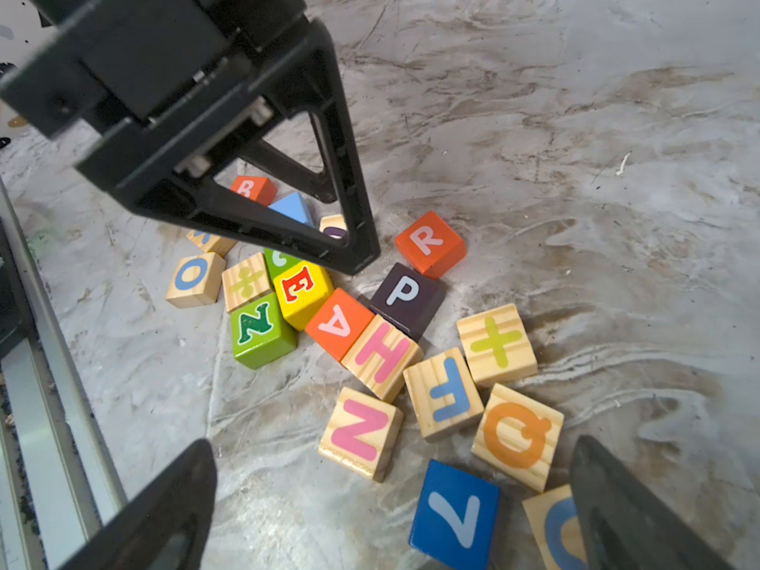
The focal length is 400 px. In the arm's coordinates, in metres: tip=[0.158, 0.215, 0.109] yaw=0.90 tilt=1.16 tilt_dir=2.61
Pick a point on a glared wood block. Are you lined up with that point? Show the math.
Glared wood block: at (364, 422)
Spot straight below the gripper: (455, 505)
Gap right in the picture ≈ -0.038 m
Gap up in the picture ≈ 0.031 m
Picture right, in the arm's axes = (cos(yaw), sin(yaw)) = (cos(0.90), sin(0.90)) = (0.622, 0.783)
Picture up, in the arm's axes = (-sin(yaw), cos(yaw)) = (-0.783, 0.622)
Move = gap right × picture right + gap up × picture up = -0.038 × (0.622, 0.783) + 0.031 × (-0.783, 0.622) = (-0.048, -0.010) m
Goal = tip + move = (0.158, 0.215) + (-0.048, -0.010) = (0.110, 0.205) m
Distance to move = √((-0.048)² + (-0.010)²) = 0.049 m
Lined up (within 0.02 m)? 0.049 ≥ 0.02, so no
